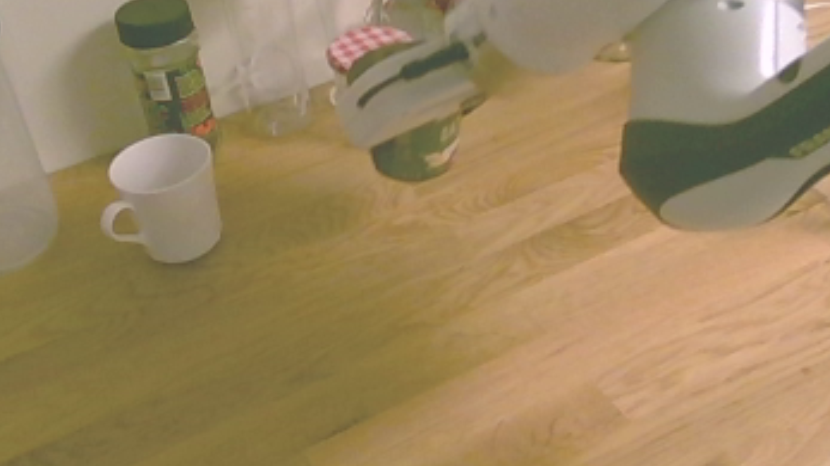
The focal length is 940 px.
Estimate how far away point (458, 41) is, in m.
0.565
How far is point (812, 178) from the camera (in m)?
0.452
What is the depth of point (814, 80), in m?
0.399
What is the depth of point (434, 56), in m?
0.556
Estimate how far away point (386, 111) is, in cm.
57.1
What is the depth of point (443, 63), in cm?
57.4
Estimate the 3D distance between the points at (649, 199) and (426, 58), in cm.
15.7
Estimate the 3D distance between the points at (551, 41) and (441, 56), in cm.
7.0
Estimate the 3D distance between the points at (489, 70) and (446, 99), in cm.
5.5
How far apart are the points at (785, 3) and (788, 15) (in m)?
0.006
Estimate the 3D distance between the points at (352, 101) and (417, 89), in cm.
5.1
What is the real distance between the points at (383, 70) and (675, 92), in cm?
17.8
